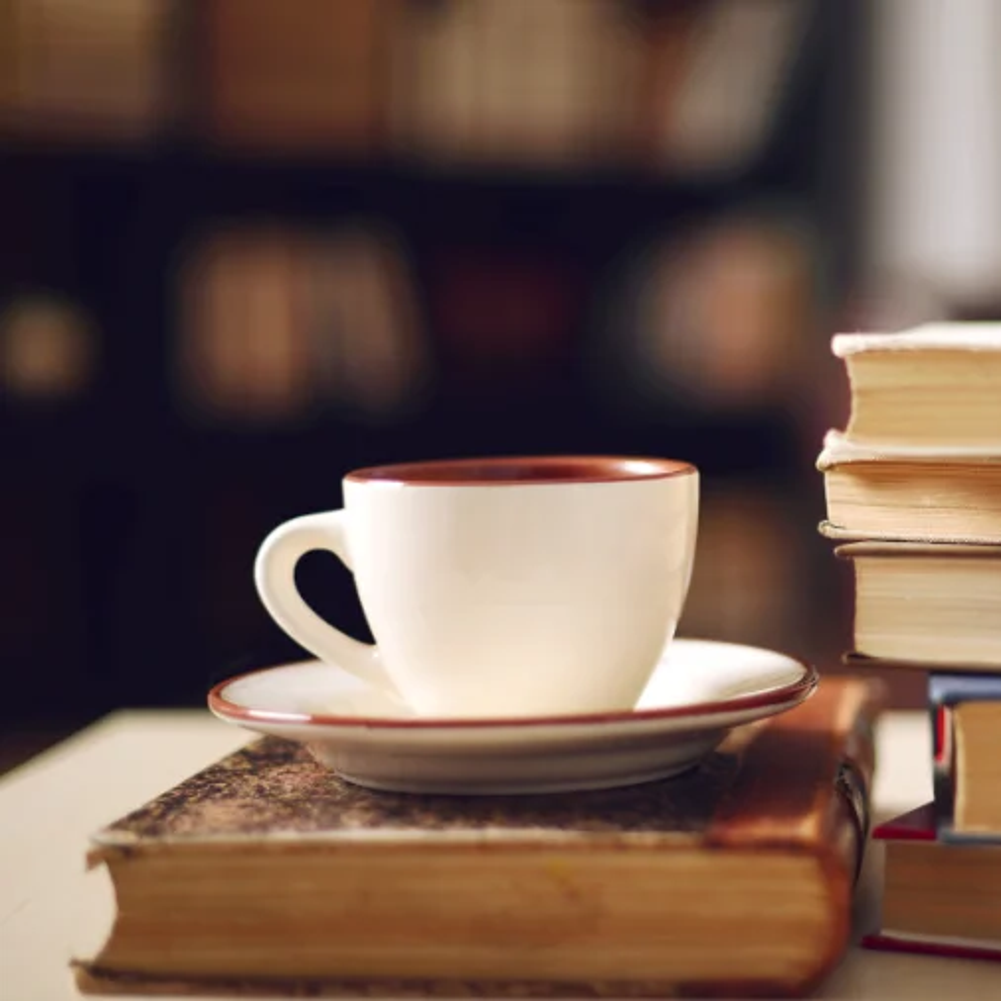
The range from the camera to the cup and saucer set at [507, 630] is 25.2 in.
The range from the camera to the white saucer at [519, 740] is 23.9 in.
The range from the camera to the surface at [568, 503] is 24.8 in.
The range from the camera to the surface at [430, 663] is 25.5 in.
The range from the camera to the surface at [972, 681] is 24.3 in.
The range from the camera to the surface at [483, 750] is 24.2 in.
